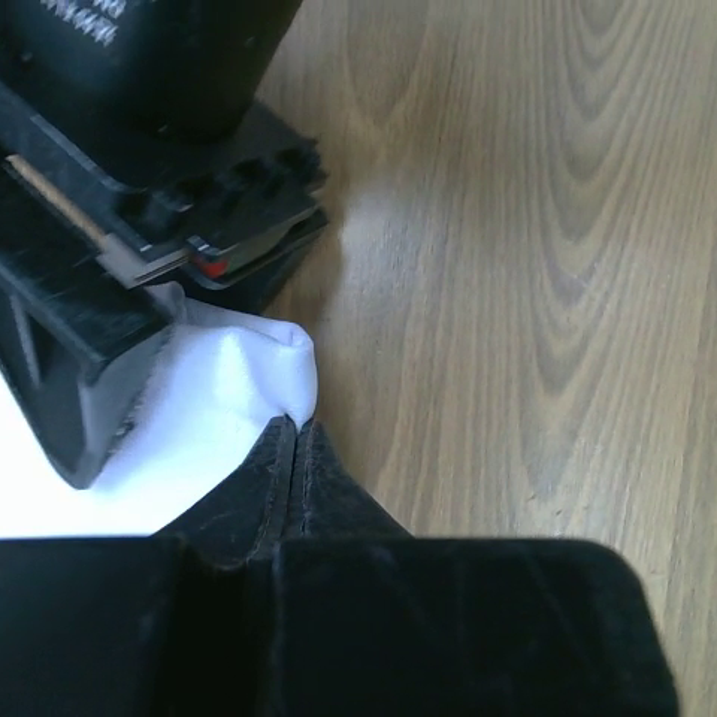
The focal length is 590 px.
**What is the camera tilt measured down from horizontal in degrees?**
Approx. 86°.

